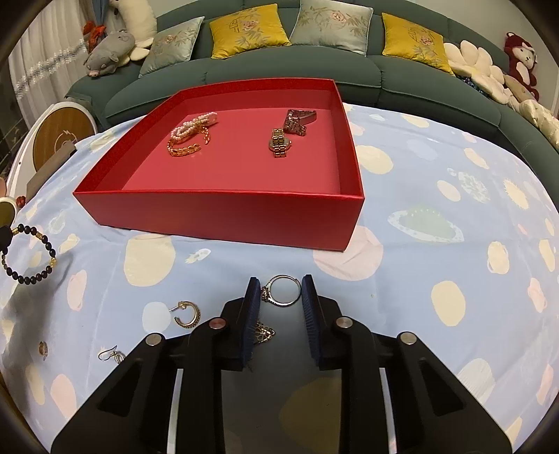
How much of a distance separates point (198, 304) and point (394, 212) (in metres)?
0.158

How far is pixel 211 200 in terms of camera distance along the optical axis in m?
0.114

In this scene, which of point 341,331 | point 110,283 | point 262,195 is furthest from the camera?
point 110,283

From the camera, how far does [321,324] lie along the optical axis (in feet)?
0.261

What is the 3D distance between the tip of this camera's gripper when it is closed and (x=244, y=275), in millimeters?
24

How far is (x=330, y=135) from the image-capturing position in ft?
0.744

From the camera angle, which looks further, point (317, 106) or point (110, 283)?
point (317, 106)

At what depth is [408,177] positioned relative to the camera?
0.180 m

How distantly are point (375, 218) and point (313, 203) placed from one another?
7.4 centimetres

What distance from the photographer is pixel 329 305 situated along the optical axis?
0.093 m

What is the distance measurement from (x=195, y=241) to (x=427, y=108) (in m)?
0.935

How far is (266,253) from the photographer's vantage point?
0.141 m

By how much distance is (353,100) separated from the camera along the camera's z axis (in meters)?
0.710

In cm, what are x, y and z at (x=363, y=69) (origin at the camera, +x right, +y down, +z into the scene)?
(31.9, -59.8, 60.9)

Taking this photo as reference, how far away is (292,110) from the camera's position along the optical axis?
0.816 feet

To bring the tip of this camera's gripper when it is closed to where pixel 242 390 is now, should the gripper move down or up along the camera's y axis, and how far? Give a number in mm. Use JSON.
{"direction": "down", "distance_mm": 51}

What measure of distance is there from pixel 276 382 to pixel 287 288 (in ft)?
0.187

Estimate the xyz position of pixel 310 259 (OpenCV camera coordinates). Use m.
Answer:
(0.020, 0.021, 0.137)

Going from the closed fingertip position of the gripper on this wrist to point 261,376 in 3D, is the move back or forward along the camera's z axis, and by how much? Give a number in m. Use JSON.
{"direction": "back", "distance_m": 0.035}

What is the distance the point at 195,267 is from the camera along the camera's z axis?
13.8 centimetres

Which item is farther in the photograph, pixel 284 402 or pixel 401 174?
pixel 401 174

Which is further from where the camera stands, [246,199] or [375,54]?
[375,54]

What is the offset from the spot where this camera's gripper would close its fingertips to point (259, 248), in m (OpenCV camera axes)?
(-0.015, -0.022, 0.015)

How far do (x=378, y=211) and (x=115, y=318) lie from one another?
0.219 m

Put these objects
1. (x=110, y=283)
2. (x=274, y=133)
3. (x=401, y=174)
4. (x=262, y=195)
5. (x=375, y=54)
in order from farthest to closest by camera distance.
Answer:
1. (x=375, y=54)
2. (x=274, y=133)
3. (x=401, y=174)
4. (x=110, y=283)
5. (x=262, y=195)

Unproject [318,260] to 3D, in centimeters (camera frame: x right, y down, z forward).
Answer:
(2.5, 2.2, 13.6)

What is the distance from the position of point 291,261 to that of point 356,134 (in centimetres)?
18.1
